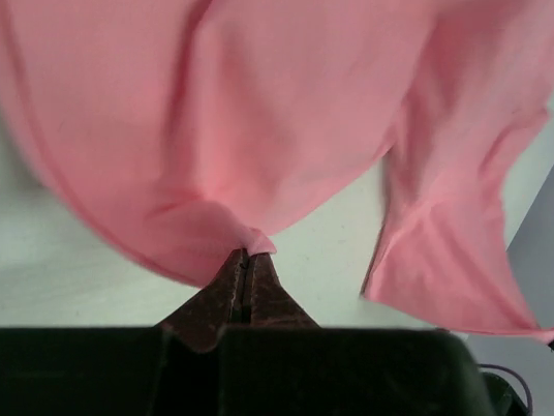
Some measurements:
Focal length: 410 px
camera distance point <381, 61> minus the cloth at pixel <284, 97>:
0.039 m
range point <225, 7> to the cloth at pixel <284, 97>:
0.055 m
depth at point <497, 3>:
0.252 m
direct distance point <268, 297>–point <381, 61>:
0.197 m
farther from lens, point <70, 18> or point <222, 325>:
point <70, 18>
